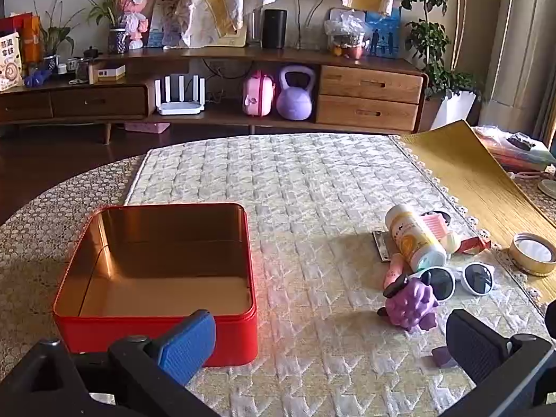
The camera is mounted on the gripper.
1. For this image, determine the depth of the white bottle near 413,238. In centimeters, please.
About 46.8 cm.
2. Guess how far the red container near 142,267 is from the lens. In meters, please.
Around 0.423 m.
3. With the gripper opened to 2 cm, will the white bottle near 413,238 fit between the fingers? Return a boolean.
False
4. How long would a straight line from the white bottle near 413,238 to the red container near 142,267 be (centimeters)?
Roughly 32.2 cm.
